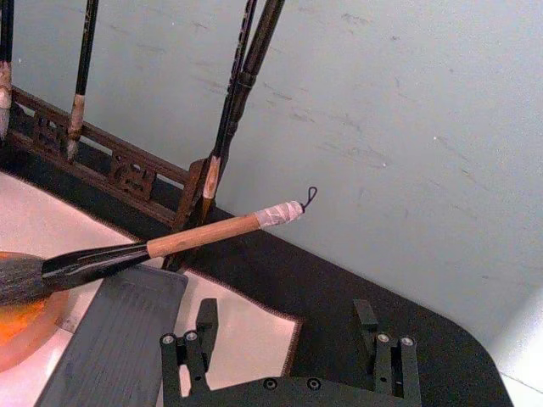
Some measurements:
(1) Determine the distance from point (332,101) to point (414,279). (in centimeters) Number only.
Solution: 26.4
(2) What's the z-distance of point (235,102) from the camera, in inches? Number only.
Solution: 10.4
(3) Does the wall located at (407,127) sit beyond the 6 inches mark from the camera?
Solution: yes
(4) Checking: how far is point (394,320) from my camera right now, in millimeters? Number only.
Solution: 402
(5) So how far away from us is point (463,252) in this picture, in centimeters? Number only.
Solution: 42.6
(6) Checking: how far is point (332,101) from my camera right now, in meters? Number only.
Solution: 0.405
